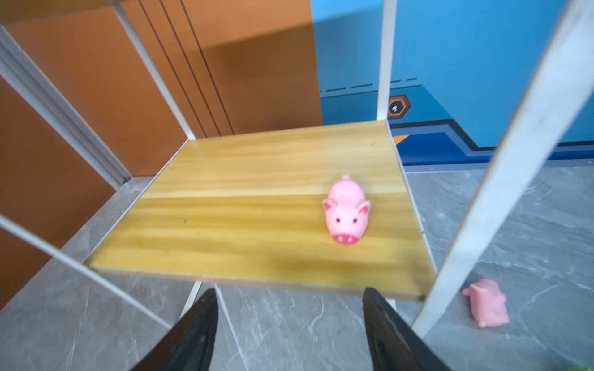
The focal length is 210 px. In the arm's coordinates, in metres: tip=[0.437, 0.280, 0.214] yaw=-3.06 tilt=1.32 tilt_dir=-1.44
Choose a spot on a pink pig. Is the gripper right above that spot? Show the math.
Pink pig: pixel (347, 206)
Spot straight below the gripper: (303, 328)
Error right in the picture ≈ 0.039 m
Error up in the picture ≈ 0.059 m
Picture right, in the arm's axes = (cos(yaw), sin(yaw)) = (cos(-3.06), sin(-3.06)) = (-0.997, -0.082)
Picture up, in the arm's axes = (-sin(yaw), cos(yaw)) = (0.082, -0.997)
Move = error right × picture right + error up × picture up = 0.039 × (-0.997, -0.082) + 0.059 × (0.082, -0.997) = (-0.034, -0.062) m
Target = tip + move = (0.437, 0.280) + (-0.034, -0.062) = (0.403, 0.218) m
Distance to move = √((-0.034)² + (-0.062)²) = 0.071 m
Lined up (within 0.02 m)? 0.071 ≥ 0.02, so no
